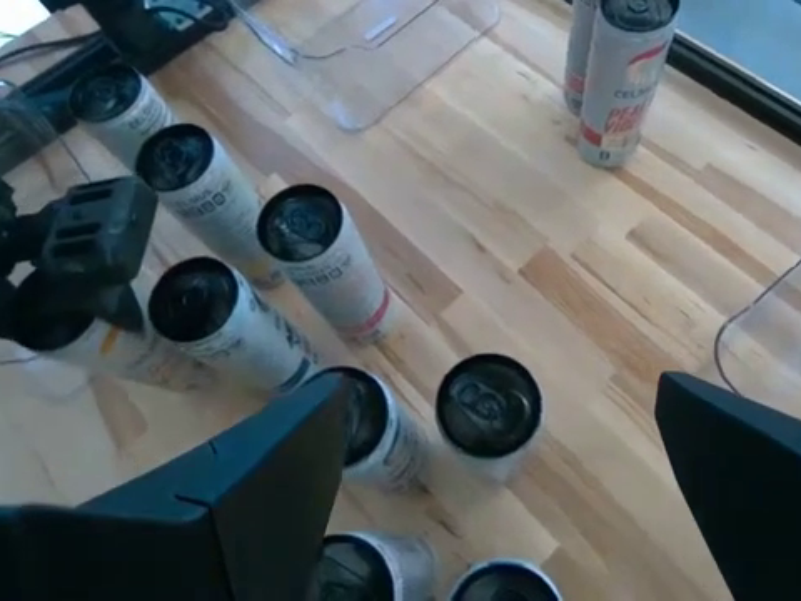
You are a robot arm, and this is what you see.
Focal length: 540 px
Input: Cutting the print down the middle and keeping only the left piece, would you still have most of the white can at (120, 109)? Format: JSON
Output: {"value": "yes"}
Input: If this photo were rotated 90 degrees clockwise, would the white can at (120, 109) be below or above the soda can at (306, 231)? Format: JSON
Output: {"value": "above"}
Input: Which side of the gripper, from the camera's view, would a correct description put the soda can at (306, 231) on, left or right? Format: JSON
Output: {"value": "left"}
